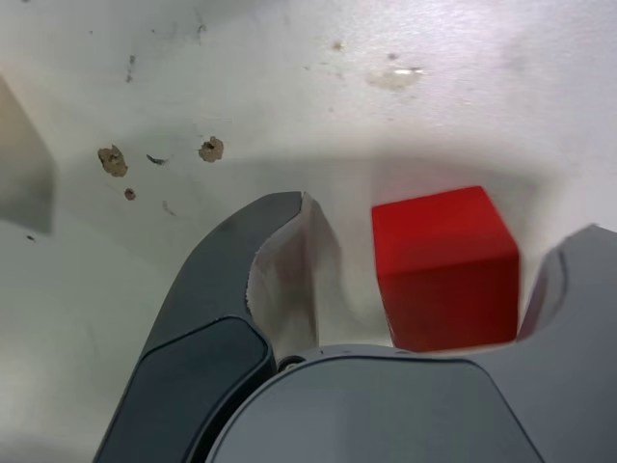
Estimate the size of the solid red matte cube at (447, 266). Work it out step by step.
Physical span ≈ 5.1 cm
Edges: (437, 194), (459, 347)
Span in the image = √((459 - 437)² + (347 - 194)²) = 155 px
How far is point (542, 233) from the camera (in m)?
0.139
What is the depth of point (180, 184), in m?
0.142
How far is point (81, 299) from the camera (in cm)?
18.5
